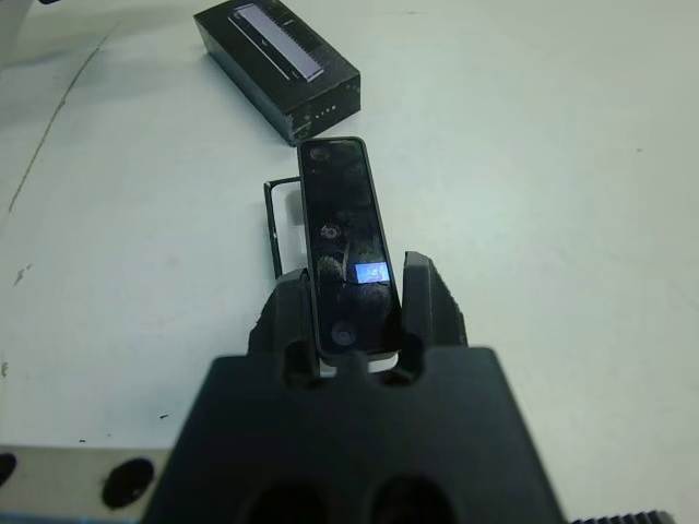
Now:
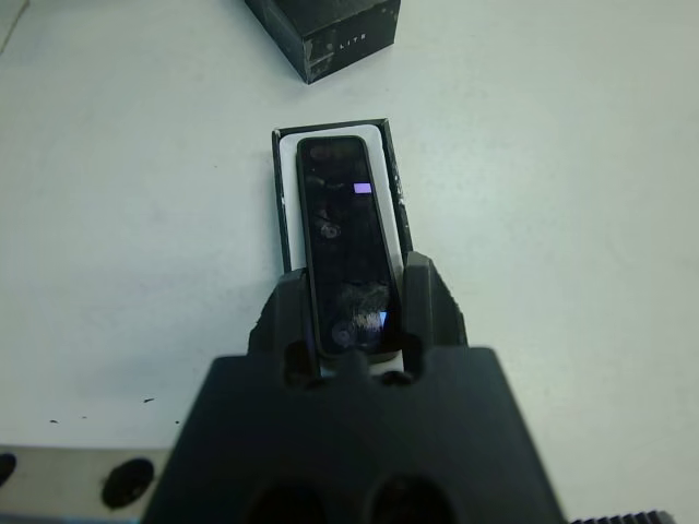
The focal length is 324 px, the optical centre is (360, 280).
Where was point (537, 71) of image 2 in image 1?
[483, 118]
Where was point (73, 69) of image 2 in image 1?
[101, 151]
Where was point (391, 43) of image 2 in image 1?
[358, 109]
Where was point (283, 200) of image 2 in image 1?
[276, 237]
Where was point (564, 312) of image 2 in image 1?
[529, 315]
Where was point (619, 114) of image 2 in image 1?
[560, 143]
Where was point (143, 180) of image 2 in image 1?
[159, 233]
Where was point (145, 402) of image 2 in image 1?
[161, 418]
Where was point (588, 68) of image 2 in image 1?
[528, 110]
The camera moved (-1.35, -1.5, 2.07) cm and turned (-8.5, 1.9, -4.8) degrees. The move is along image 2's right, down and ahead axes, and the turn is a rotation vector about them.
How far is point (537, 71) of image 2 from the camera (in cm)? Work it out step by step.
Match in image 1: (483, 118)
Lens distortion: small
Corrected for the turn = (483, 118) rotated by (8.5, -1.9, 4.8) degrees = (497, 67)
Parallax in x = 497 - 537 = -40 px
Pixels from centre = 497 - 360 = 137 px
Depth = (focal length × move right - pixels from centre × move ahead) / parallax = (324 × (-1.35) - 137 × 2.07) / (-40) = (-437.4 - 283.59) / (-40) = -720.99 / (-40) = 18.0 cm
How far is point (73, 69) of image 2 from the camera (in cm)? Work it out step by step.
Match in image 1: (101, 151)
Lens distortion: too large to triangulate
Depth by eye ≈ 15.3 cm
